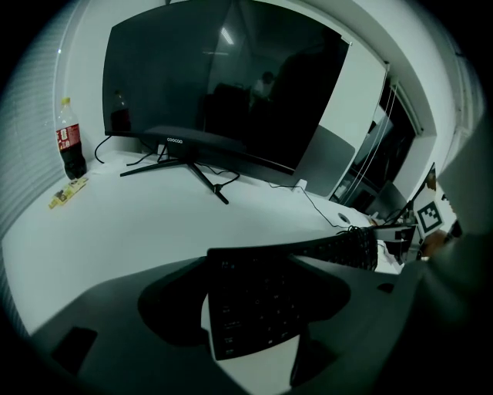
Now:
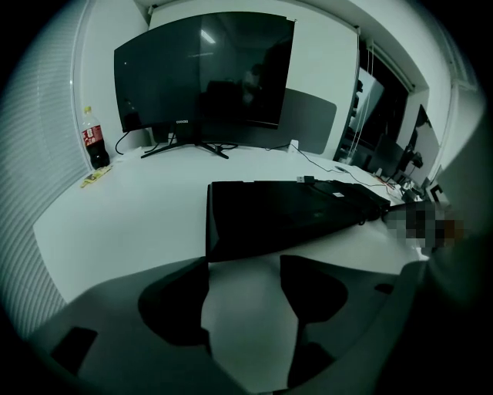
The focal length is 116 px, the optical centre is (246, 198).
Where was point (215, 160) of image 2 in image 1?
[211, 204]
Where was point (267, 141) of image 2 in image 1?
[273, 176]
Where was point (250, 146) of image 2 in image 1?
[254, 177]
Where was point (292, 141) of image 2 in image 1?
[300, 181]
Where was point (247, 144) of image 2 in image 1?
[250, 175]
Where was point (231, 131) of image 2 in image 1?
[234, 158]
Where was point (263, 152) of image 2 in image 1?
[266, 189]
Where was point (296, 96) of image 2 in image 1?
[317, 133]
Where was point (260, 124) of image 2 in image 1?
[274, 165]
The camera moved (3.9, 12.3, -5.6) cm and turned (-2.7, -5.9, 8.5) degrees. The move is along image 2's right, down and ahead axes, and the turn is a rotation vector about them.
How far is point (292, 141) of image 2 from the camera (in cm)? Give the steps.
Match in image 1: (300, 181)
Lens distortion: too large to triangulate
Depth ~ 44.5 cm
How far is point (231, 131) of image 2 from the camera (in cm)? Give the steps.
Match in image 1: (234, 158)
Lens distortion: too large to triangulate
Depth ~ 43.6 cm
